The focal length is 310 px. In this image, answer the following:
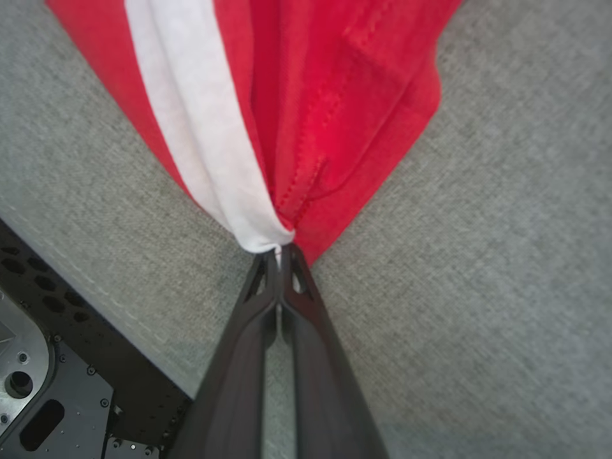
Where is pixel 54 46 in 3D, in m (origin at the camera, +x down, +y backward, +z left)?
(-0.056, -0.085, 0.077)

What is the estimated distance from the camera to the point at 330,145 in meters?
0.086

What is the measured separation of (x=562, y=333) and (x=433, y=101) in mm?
68

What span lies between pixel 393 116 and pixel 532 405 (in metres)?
0.086

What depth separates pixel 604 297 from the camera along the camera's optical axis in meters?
0.085

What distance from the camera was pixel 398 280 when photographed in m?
0.087

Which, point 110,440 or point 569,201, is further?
point 110,440

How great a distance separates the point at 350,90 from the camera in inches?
3.25

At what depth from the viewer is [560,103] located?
0.267 feet

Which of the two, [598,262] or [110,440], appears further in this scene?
[110,440]

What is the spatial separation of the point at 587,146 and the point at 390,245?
0.173ft

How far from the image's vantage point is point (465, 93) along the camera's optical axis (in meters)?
0.081

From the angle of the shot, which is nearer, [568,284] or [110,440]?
[568,284]

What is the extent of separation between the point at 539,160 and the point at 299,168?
0.194 ft

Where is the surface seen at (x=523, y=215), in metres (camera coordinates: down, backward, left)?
(-0.003, -0.083, -0.053)

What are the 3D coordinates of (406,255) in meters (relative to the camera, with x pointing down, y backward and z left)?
(0.007, -0.086, -0.026)

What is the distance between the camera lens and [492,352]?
88 mm

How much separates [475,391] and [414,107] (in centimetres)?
7.7

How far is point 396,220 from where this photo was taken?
8.6 centimetres

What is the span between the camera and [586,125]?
0.269 ft

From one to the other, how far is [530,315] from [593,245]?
23 millimetres
